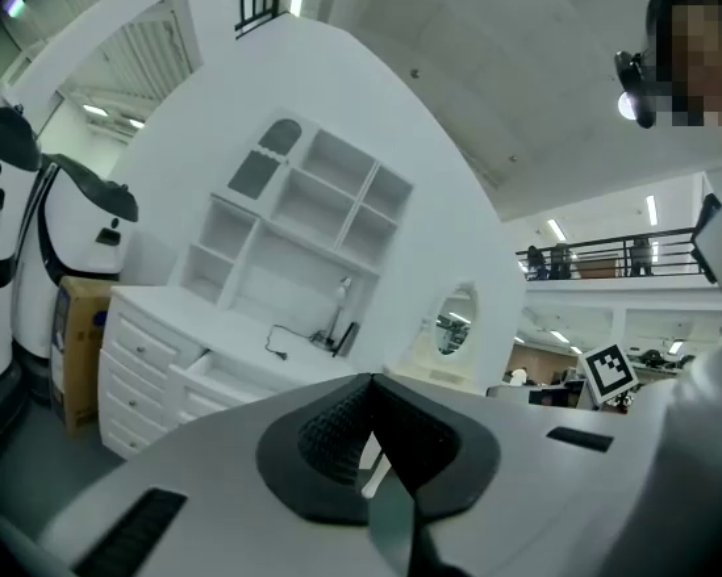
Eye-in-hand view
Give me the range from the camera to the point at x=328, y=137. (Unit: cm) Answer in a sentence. From where the picture was taken, the point at x=328, y=137 is about 96.7 centimetres away.
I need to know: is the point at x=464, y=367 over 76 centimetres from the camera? Yes.
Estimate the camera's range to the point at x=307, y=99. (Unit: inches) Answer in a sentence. From the viewpoint of this photo, the point at x=307, y=99 is 42.6 inches away.
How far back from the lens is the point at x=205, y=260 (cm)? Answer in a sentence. The estimated depth of the point at x=205, y=260 from the camera is 96.3 centimetres.
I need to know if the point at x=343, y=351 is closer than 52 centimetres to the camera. No.
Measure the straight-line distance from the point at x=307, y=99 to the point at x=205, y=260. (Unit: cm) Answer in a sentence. From the point at x=307, y=99 to the point at x=205, y=260 it is 133.5 centimetres.
